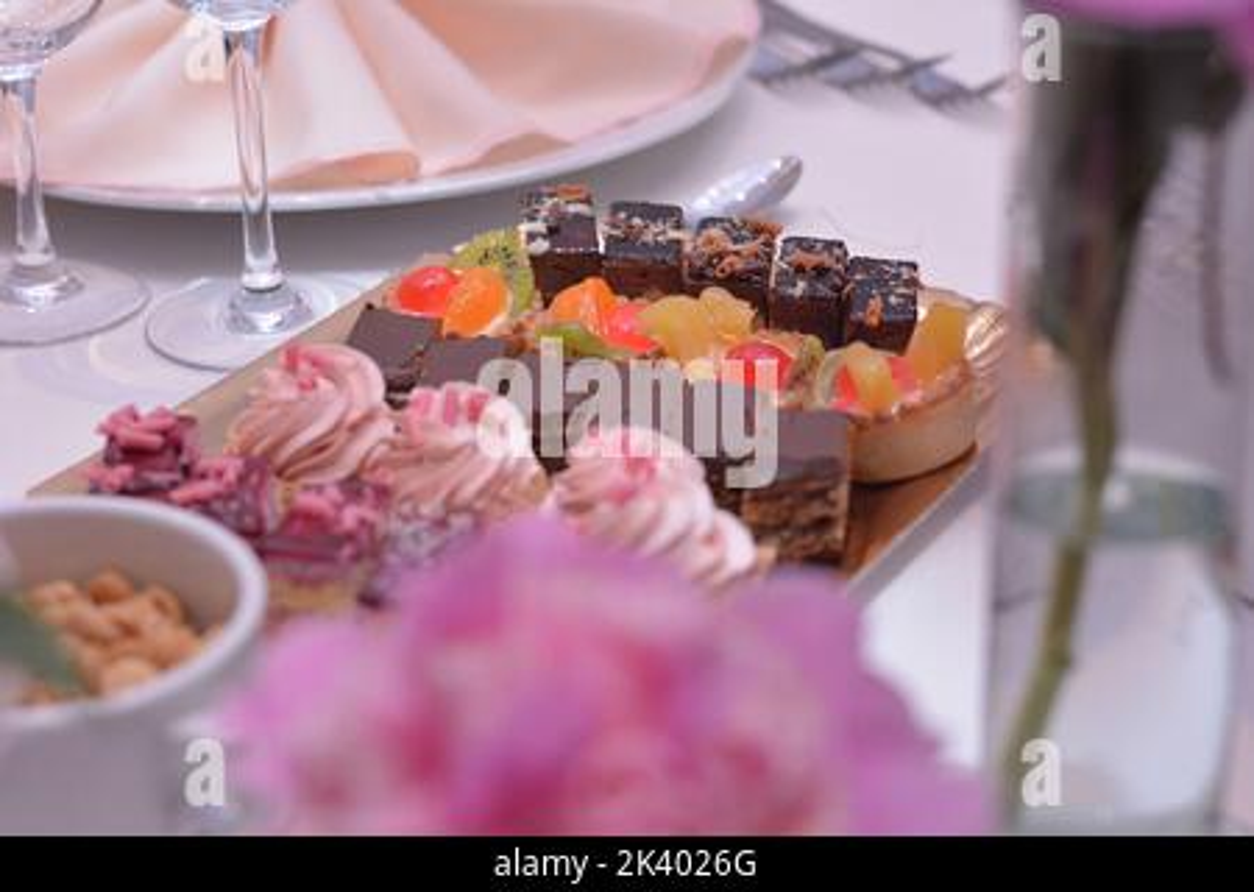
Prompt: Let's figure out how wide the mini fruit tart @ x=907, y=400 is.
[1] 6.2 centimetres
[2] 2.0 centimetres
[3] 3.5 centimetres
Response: 1

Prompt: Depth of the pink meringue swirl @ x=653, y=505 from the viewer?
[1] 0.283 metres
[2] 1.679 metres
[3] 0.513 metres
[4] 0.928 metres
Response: 4

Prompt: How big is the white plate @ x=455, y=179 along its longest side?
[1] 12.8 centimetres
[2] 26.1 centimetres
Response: 2

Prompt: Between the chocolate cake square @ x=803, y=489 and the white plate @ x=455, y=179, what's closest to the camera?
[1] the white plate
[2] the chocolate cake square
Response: 2

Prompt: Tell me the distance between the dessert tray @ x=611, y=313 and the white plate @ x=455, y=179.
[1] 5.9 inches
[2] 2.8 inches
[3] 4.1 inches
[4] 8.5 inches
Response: 1

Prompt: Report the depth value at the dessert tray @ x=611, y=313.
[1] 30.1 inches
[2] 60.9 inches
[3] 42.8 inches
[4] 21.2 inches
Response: 3

